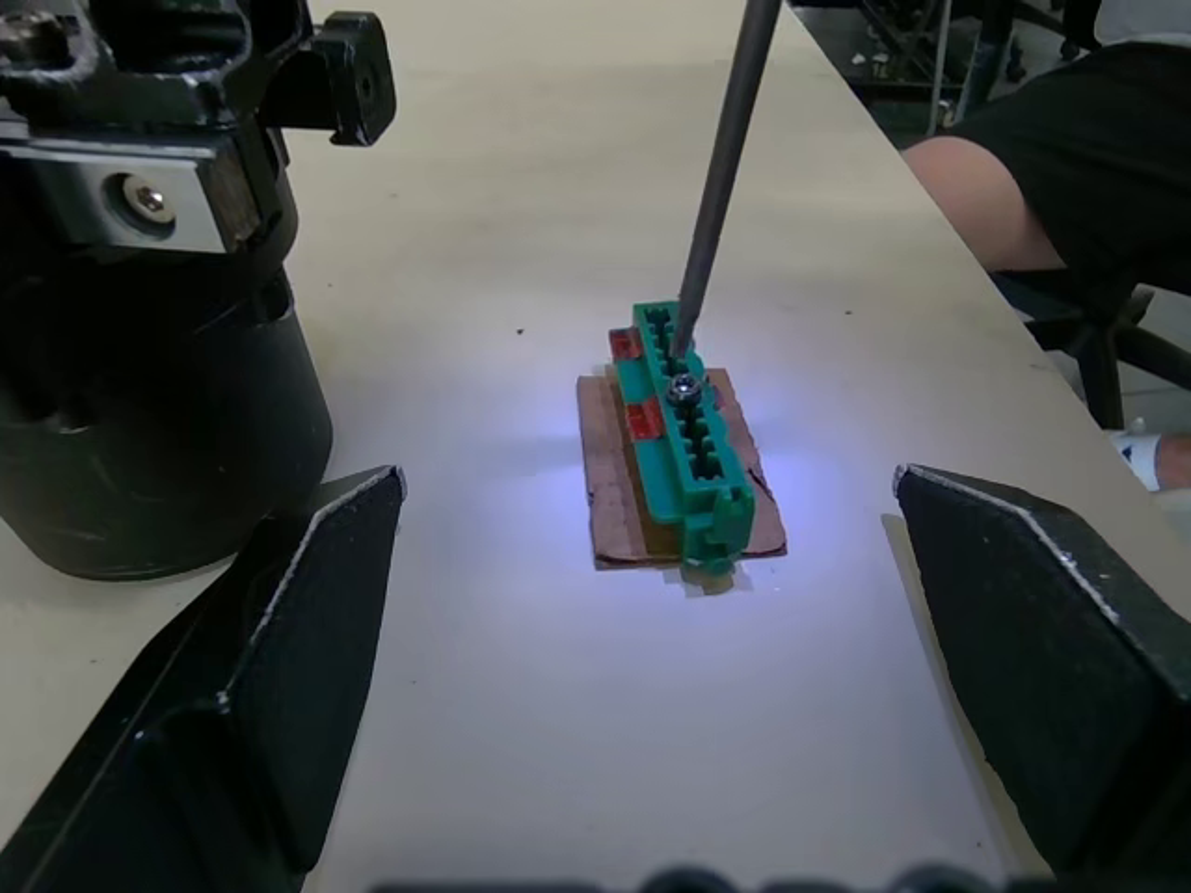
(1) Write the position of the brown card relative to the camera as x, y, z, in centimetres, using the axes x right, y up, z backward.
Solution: (0.5, -1.4, -10.6)
